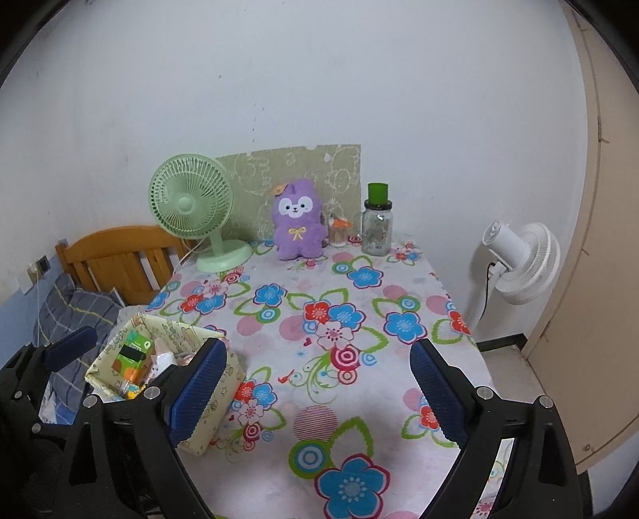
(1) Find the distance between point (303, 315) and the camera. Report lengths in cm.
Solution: About 47.5 centimetres from the camera.
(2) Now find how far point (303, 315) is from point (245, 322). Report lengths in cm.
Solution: It comes to 11.6 centimetres.
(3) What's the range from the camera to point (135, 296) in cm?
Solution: Depth: 89.5 centimetres.
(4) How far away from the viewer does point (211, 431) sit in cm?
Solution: It's 25.5 centimetres away.
